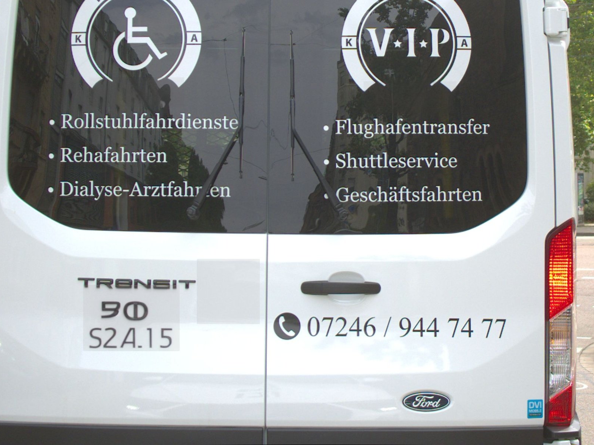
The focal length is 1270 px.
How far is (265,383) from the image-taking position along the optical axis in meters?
3.75

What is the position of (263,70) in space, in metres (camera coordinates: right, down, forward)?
(-0.10, -0.45, 3.82)

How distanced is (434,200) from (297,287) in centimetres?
49

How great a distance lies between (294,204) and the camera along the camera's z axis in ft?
12.4

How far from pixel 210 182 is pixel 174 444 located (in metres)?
0.78

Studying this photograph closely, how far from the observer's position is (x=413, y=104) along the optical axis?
3.83 meters

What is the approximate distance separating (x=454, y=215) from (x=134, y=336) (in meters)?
1.02

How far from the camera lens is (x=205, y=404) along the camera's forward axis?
3745 mm

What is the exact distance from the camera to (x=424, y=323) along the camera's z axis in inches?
150

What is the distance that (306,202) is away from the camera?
3712mm

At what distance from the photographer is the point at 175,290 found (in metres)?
3.75

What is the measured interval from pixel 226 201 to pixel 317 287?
367 millimetres

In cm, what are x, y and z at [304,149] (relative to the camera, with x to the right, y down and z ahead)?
(2, -21, 374)

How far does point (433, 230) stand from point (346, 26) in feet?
2.25

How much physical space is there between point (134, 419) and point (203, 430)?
0.67 feet

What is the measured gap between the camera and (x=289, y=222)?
149 inches

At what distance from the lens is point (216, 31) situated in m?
3.91

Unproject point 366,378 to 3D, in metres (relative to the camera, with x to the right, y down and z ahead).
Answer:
(0.21, 0.46, 3.75)
